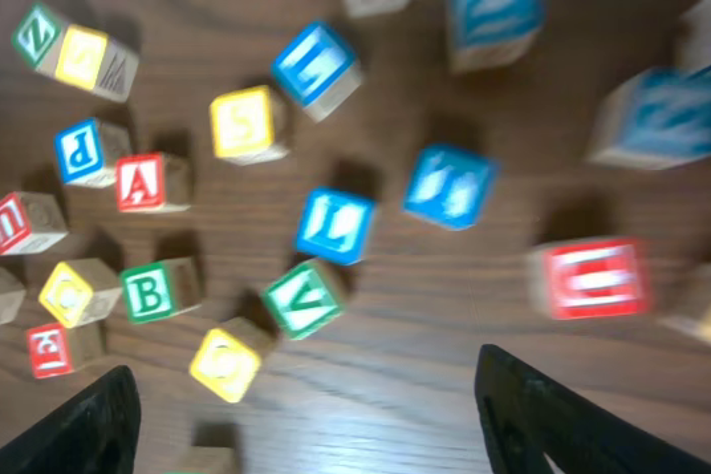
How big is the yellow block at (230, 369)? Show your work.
True size ~ 3.2 cm
Opposite edges: (200, 348), (250, 383)
Size in the image = sqrt((250 - 200)**2 + (383 - 348)**2) = 61 px
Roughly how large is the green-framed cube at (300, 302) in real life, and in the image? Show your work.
True size ~ 3.7 cm
Opposite edges: (276, 319), (336, 277)
Size in the image = sqrt((336 - 276)**2 + (319 - 277)**2) = 73 px
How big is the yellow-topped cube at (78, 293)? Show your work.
True size ~ 4.1 cm
Opposite edges: (58, 319), (103, 264)
Size in the image = sqrt((103 - 58)**2 + (319 - 264)**2) = 71 px
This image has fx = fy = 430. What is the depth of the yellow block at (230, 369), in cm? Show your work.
Depth = focal length * true size / size in the image = 430 * 3.2 / 61 = 22.6 cm
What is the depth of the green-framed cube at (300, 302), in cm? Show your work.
Depth = focal length * true size / size in the image = 430 * 3.7 / 73 = 21.8 cm
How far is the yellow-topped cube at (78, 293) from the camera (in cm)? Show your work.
Depth = focal length * true size / size in the image = 430 * 4.1 / 71 = 24.8 cm
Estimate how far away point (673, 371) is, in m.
0.191
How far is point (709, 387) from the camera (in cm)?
18.7
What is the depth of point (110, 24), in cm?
27.6
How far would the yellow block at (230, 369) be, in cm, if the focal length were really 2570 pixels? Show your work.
Depth = focal length * true size / size in the image = 2570 * 3.2 / 61 = 134.8 cm
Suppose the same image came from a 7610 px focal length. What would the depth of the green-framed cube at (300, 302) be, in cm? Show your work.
Depth = focal length * true size / size in the image = 7610 * 3.7 / 73 = 385.7 cm
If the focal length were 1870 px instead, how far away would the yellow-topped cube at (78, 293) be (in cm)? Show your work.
Depth = focal length * true size / size in the image = 1870 * 4.1 / 71 = 108.0 cm
